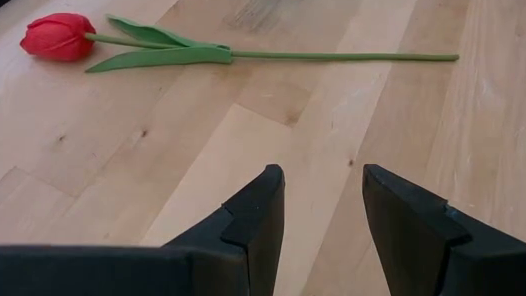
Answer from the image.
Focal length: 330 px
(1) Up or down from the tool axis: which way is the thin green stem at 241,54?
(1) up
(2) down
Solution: (1) up
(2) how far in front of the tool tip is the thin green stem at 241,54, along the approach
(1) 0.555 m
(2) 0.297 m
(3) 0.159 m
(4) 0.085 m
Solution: (3) 0.159 m
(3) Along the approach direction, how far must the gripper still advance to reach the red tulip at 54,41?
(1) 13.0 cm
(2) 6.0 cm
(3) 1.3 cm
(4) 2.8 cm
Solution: (1) 13.0 cm
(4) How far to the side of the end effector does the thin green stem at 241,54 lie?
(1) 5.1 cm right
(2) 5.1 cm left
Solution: (2) 5.1 cm left
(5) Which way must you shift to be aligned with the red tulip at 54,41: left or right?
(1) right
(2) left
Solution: (2) left
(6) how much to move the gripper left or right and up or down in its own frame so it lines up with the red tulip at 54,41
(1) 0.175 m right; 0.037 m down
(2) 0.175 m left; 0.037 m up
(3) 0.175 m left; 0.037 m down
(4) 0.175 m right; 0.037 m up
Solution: (2) 0.175 m left; 0.037 m up
